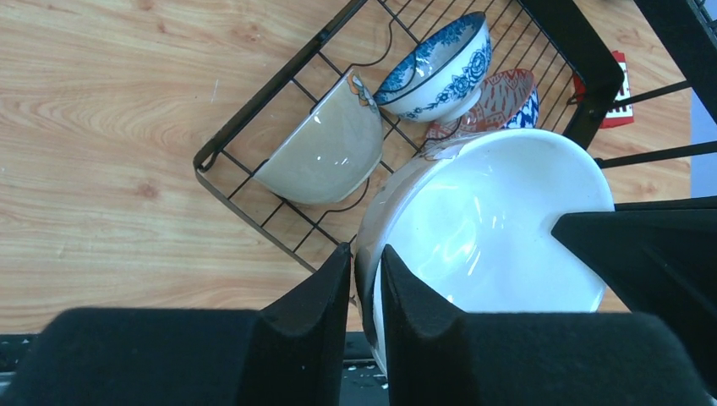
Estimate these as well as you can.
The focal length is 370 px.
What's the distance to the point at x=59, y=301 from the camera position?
277 mm
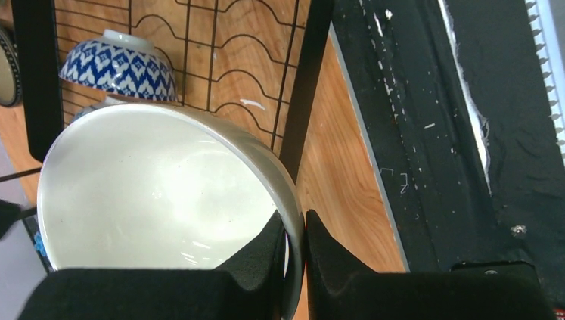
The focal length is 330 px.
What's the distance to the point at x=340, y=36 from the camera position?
314 mm
